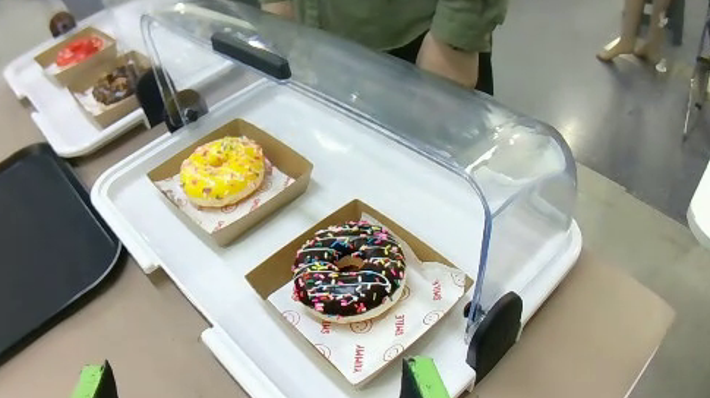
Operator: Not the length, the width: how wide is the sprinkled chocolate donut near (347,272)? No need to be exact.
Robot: about 9cm
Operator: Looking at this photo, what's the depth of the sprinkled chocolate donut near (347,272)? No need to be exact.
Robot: about 41cm
